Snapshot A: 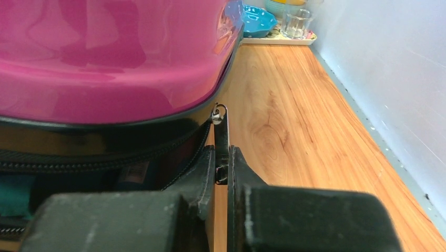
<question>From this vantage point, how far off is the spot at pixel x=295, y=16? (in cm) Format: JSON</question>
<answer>{"value_cm": 56.0}</answer>
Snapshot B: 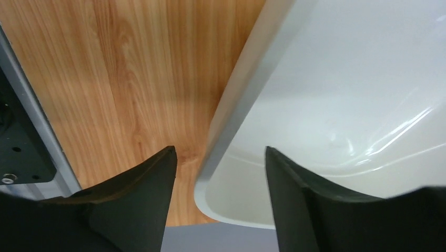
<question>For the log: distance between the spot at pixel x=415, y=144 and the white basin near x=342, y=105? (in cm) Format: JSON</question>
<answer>{"value_cm": 12.1}</answer>
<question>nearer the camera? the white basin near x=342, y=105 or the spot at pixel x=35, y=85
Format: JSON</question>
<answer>{"value": "spot at pixel x=35, y=85"}</answer>
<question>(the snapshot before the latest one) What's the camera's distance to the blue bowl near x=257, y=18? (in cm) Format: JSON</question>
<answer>{"value_cm": 57.3}</answer>
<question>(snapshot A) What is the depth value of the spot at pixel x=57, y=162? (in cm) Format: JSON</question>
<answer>{"value_cm": 10.9}</answer>
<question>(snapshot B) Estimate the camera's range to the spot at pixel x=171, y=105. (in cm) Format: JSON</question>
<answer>{"value_cm": 20.2}</answer>
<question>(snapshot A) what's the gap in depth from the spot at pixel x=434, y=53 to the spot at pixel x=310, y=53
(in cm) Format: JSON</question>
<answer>{"value_cm": 23.3}</answer>
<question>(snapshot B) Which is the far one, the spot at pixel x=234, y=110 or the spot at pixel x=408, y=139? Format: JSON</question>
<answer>{"value": "spot at pixel x=408, y=139"}</answer>
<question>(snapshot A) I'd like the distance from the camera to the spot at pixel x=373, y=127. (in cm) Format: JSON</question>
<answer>{"value_cm": 36.1}</answer>
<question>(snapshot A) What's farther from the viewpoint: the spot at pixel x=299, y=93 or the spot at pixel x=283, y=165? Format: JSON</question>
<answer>{"value": "spot at pixel x=299, y=93"}</answer>
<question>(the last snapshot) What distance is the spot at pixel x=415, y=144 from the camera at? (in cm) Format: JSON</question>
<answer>{"value_cm": 26.8}</answer>
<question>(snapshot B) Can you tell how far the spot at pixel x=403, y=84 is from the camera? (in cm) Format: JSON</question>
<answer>{"value_cm": 22.7}</answer>
